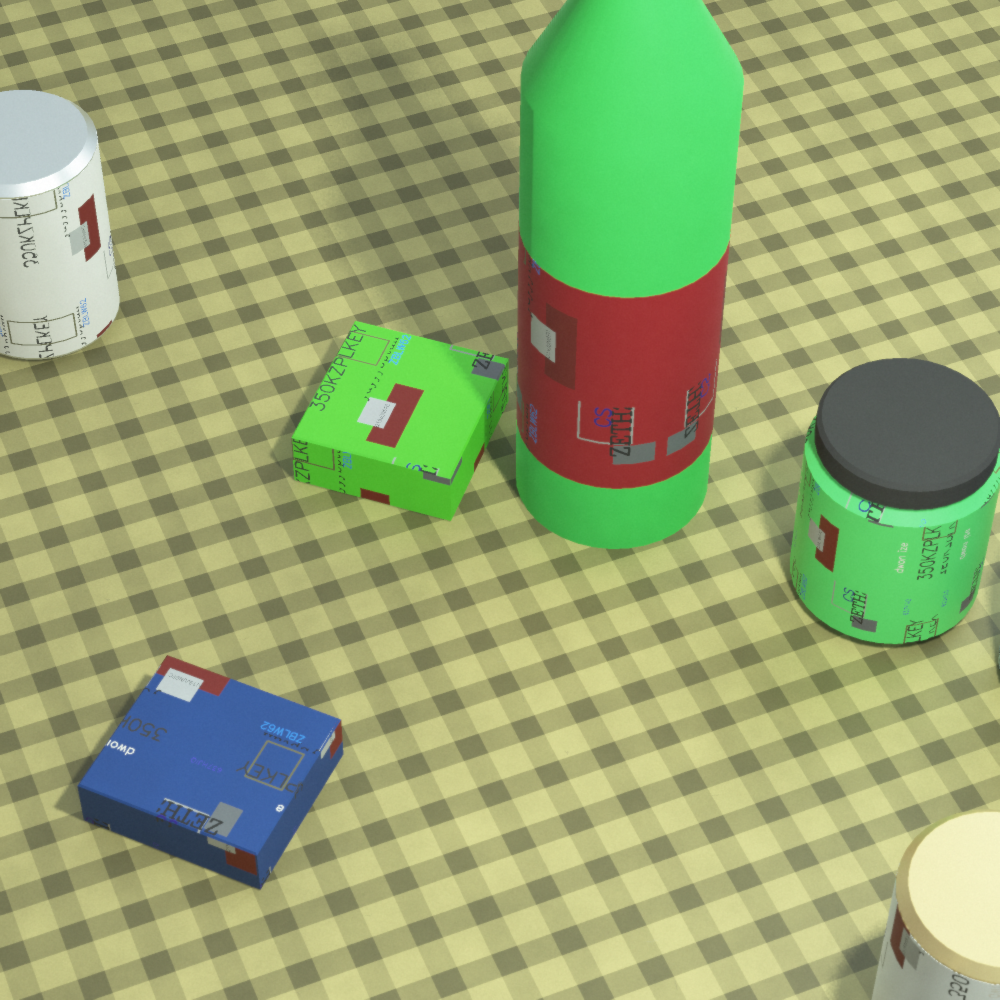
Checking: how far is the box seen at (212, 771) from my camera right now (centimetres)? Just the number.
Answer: 109.8
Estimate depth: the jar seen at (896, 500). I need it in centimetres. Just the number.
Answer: 110.7
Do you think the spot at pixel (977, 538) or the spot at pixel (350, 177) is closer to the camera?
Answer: spot at pixel (977, 538)
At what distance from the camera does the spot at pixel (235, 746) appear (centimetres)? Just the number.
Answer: 110.7
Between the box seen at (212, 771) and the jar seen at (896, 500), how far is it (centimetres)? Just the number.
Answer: 29.9
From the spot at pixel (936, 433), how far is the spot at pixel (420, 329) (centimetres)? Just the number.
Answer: 29.1
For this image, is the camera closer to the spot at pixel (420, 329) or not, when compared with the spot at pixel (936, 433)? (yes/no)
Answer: No
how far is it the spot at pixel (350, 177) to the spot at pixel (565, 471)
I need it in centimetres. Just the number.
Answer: 26.8
